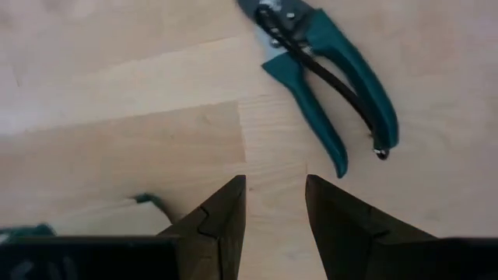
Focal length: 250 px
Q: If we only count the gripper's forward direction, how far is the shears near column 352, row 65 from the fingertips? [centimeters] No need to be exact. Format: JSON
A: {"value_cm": 6}
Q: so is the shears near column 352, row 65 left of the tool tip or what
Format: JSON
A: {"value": false}
